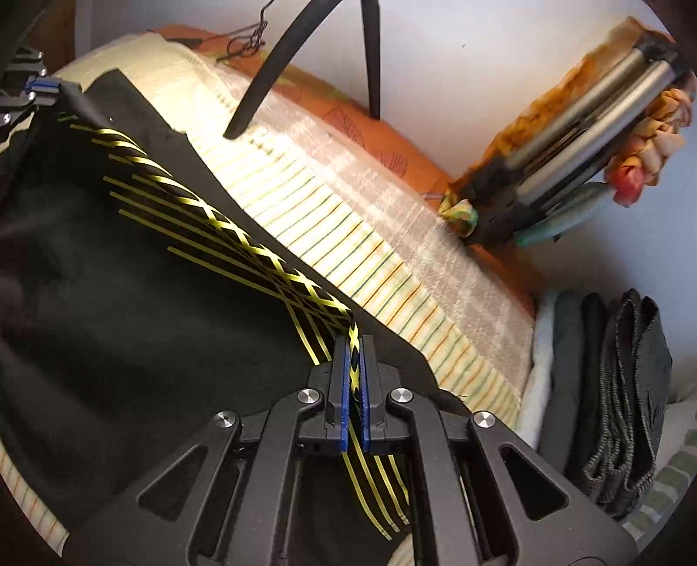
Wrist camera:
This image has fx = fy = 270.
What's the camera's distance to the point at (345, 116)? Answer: It's 23.3 cm away.
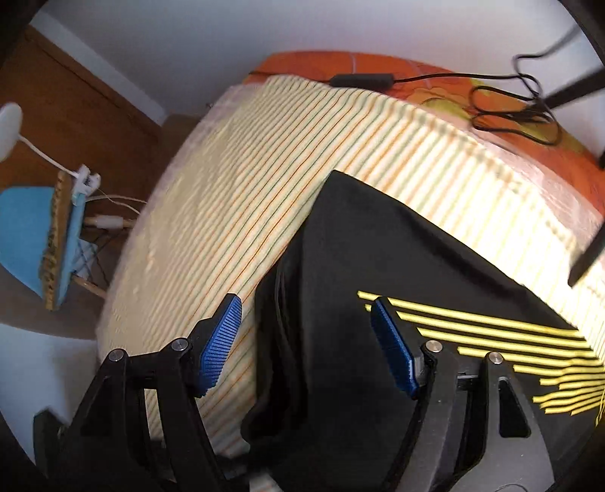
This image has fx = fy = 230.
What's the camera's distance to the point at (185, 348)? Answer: It's 7.0 cm away.
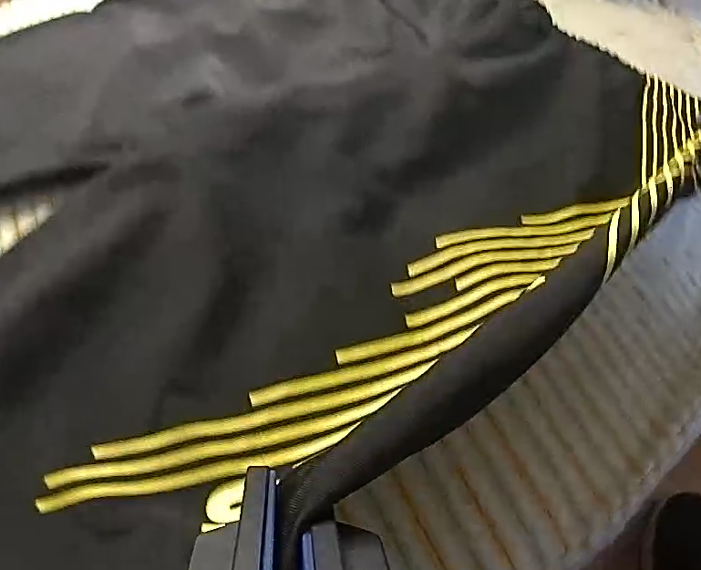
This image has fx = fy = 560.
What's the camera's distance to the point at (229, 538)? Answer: It's 9.1 cm away.
